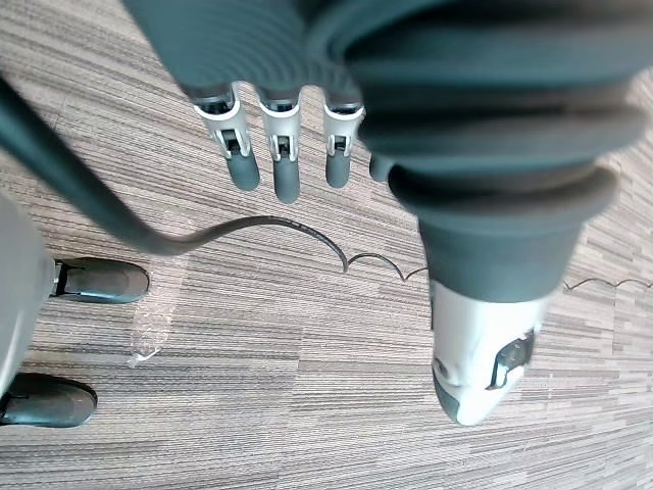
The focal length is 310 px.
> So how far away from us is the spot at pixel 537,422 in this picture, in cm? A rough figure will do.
107 cm
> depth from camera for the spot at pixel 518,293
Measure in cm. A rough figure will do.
7 cm
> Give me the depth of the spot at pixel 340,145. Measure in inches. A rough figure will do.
6 in
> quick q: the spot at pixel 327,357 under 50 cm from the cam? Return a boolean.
false
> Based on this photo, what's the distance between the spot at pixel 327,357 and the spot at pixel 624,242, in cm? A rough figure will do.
159 cm
